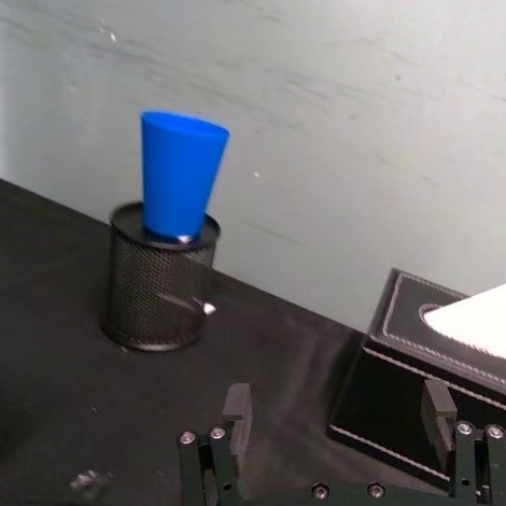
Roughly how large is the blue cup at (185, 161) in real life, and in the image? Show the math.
Real span ≈ 9.2 cm
Edge pixels: (185, 115), (185, 236)
Span in the image = 236 − 115 = 121 px
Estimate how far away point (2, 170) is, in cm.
94.0
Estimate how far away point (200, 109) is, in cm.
71.9
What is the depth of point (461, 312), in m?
0.307
